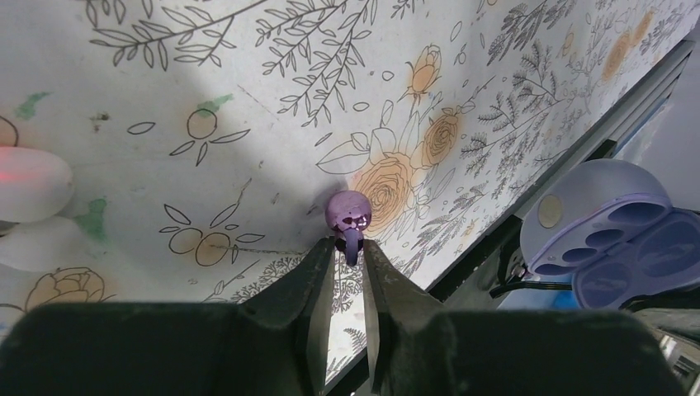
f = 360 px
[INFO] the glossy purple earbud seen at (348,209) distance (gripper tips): 2.1 cm
